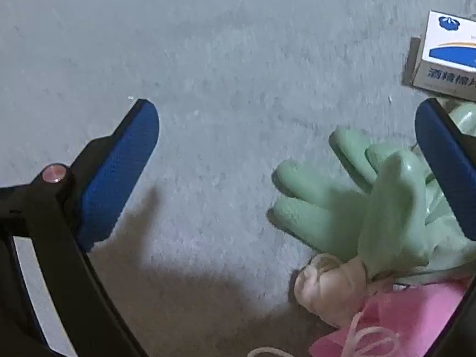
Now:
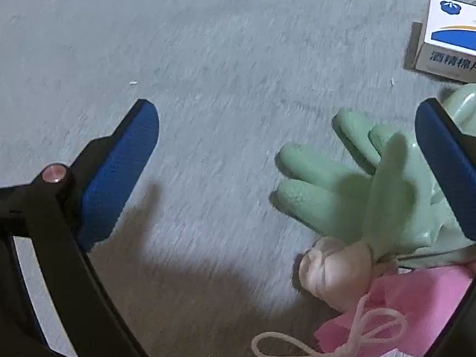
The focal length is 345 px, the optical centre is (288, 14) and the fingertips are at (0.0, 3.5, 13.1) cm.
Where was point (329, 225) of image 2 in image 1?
[325, 242]
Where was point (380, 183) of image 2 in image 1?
[376, 201]
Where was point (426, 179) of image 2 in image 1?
[422, 197]
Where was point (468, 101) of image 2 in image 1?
[467, 119]
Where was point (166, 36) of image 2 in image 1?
[167, 49]
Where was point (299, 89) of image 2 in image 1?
[297, 105]
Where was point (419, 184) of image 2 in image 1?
[414, 207]
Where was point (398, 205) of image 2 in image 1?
[394, 223]
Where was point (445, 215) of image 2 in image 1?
[439, 235]
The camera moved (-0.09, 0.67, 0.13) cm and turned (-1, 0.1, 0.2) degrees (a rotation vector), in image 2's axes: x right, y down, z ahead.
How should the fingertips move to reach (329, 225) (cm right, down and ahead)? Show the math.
In image 1: (325, 242)
Lens distortion: too large to triangulate
Depth ≈ 14.7 cm
Right of the camera ≈ 2.0 cm
Down from the camera ≈ 10.5 cm
Offset = (right, down, depth) - fingertips = (2.0, 10.5, 14.7) - (0.0, 3.5, 13.1) = (2.0, 7.0, 1.6) cm
Between the fingers? no
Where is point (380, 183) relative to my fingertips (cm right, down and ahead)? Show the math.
In image 1: (376, 201)
Lens distortion: too large to triangulate
Depth ≈ 13.3 cm
Right of the camera ≈ 4.0 cm
Down from the camera ≈ 7.3 cm
Offset = (right, down, depth) - fingertips = (4.0, 7.3, 13.3) - (0.0, 3.5, 13.1) = (4.0, 3.8, 0.2) cm
Between the fingers? no
